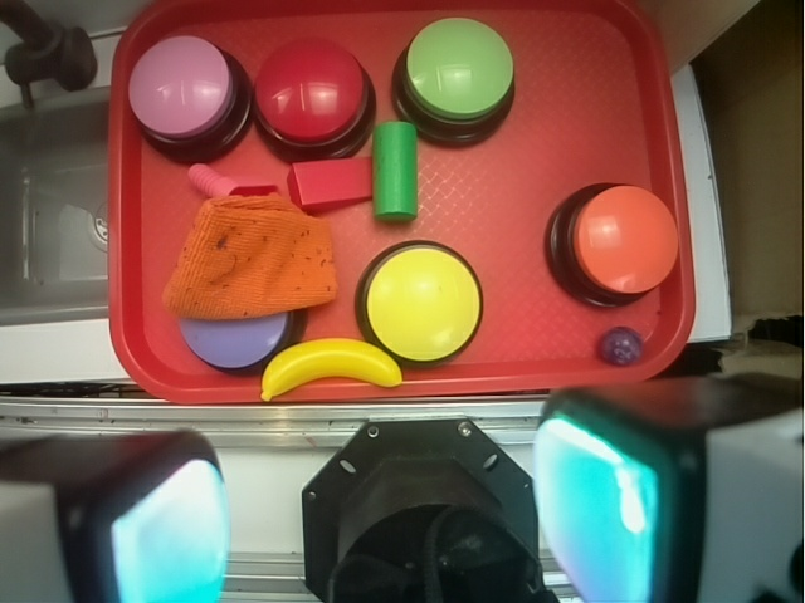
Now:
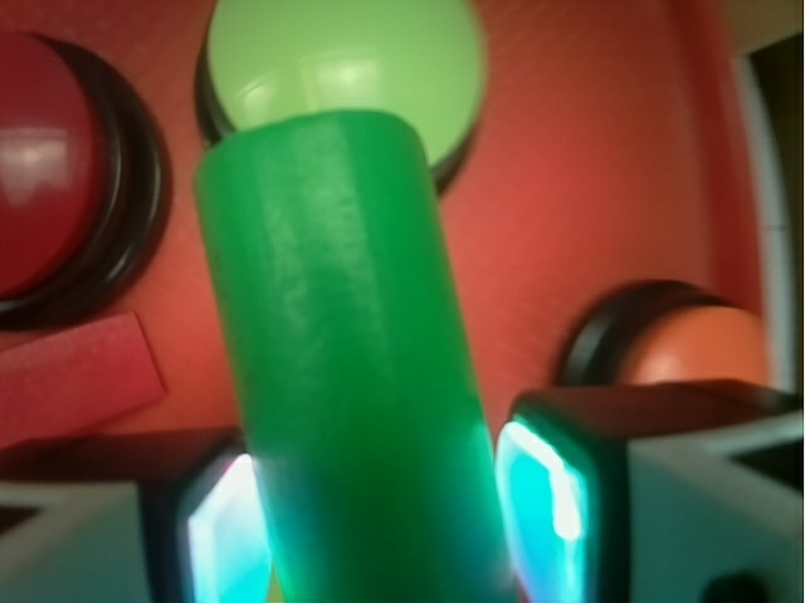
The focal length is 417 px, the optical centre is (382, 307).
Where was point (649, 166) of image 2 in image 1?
[617, 125]
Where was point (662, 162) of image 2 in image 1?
[625, 124]
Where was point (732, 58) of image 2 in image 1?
[672, 67]
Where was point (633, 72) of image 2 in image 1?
[611, 76]
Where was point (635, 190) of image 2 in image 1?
[607, 137]
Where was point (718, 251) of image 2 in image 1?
[660, 174]
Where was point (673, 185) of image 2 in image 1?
[632, 136]
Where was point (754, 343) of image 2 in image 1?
[664, 209]
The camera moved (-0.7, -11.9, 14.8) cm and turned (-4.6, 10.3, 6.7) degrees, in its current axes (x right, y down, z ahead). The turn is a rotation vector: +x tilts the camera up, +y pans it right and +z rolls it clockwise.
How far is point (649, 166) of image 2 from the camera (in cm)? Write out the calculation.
In image 1: (617, 125)
Lens distortion: too large to triangulate
Depth ≈ 16.1 cm
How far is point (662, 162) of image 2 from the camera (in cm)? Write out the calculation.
In image 1: (625, 124)
Lens distortion: too large to triangulate
Depth ≈ 16.2 cm
